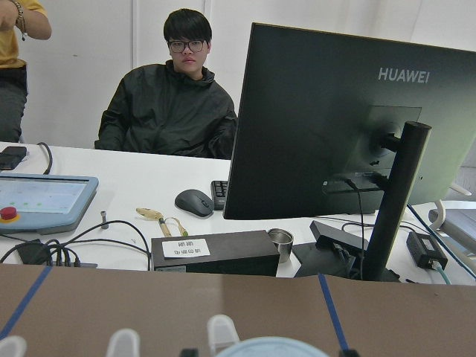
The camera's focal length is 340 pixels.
**Question:** If something were placed exactly halfway between the mouse and the monitor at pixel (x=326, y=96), would it appear to the left of the mouse?
[A] yes
[B] no
**Answer:** B

**Question:** In a camera coordinate system whose z axis points into the scene, would the mouse sit at a higher z than the monitor?
[A] no
[B] yes
**Answer:** B

**Question:** To list the mouse after the monitor when naming things across the image from one edge to the other, which edge, left or right, do you begin at?
[A] left
[B] right
**Answer:** B

